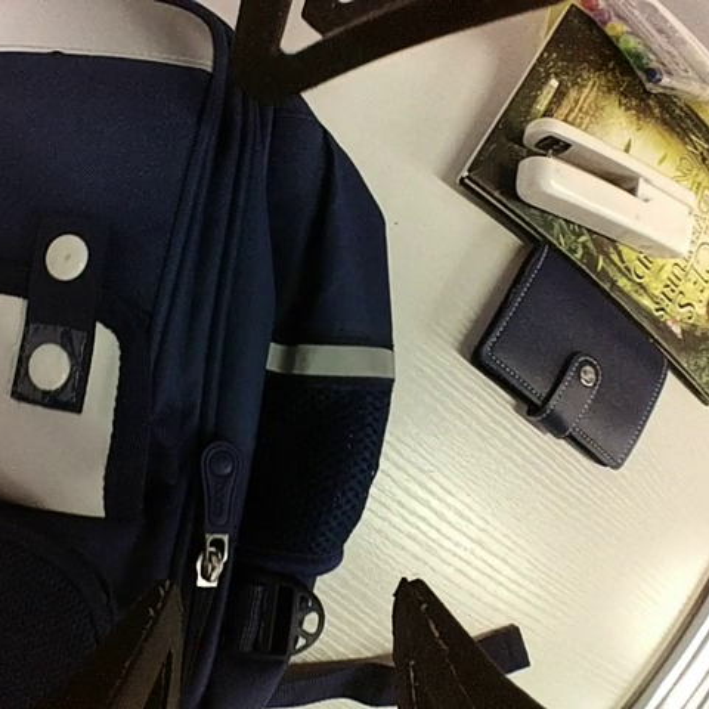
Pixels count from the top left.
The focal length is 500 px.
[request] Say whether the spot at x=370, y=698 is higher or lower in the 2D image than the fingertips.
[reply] lower
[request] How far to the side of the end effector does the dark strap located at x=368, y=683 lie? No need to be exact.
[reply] right: 4 centimeters
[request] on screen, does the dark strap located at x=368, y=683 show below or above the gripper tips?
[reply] below
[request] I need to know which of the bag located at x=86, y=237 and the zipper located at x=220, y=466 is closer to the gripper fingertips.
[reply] the zipper
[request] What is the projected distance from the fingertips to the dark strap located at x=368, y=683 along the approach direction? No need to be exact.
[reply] 5 centimeters
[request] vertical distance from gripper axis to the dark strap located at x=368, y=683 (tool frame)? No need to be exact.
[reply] down: 15 centimeters
